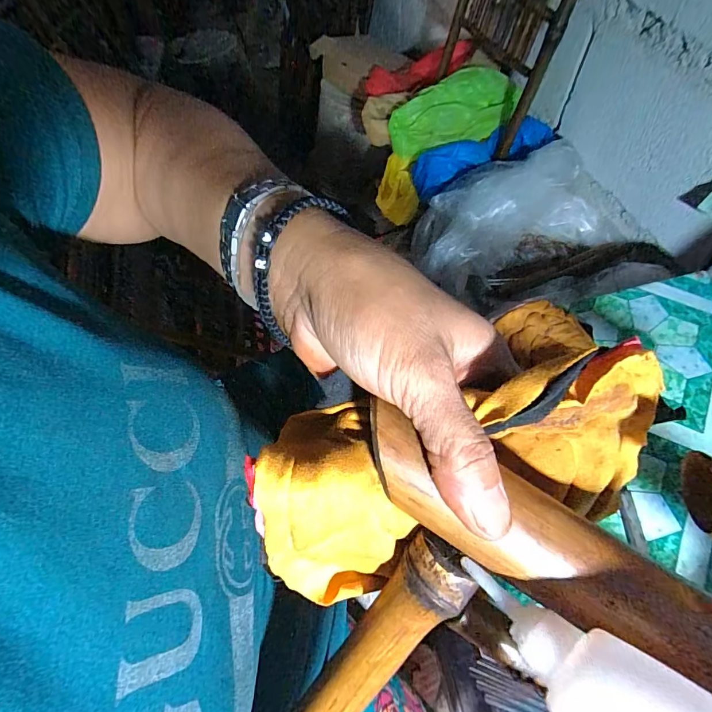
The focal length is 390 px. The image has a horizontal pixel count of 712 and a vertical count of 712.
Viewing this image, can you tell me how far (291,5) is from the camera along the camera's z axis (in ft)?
6.70

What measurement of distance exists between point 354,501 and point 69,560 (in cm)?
10.7

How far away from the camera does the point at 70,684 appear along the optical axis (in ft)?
0.45

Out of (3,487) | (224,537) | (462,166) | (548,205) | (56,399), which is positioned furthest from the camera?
(462,166)

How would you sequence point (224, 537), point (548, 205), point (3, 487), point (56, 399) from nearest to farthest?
point (3, 487) → point (56, 399) → point (224, 537) → point (548, 205)

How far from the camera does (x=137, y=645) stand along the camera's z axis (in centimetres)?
15.7

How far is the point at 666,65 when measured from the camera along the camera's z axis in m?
0.54

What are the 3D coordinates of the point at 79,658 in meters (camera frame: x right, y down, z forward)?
(-0.099, 0.109, 0.142)

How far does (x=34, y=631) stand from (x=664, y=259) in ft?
2.59

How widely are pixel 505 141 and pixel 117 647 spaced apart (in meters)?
0.89

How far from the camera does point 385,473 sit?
13.9 cm

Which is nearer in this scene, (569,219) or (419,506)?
(419,506)

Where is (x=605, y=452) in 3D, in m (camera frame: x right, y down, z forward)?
(0.108, 0.042, 0.165)

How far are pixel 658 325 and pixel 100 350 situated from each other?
0.53m

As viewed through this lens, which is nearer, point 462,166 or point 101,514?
point 101,514

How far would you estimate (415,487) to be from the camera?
137 mm

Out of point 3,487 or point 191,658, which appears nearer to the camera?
point 3,487

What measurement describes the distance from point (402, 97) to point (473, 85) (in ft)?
0.53

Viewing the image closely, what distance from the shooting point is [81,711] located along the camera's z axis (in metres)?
0.14

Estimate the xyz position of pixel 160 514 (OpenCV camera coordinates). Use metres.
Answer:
(-0.089, 0.073, 0.179)

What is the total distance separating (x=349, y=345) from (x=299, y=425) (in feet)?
0.20

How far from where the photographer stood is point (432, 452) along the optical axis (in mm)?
128

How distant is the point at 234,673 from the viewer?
18.7 cm
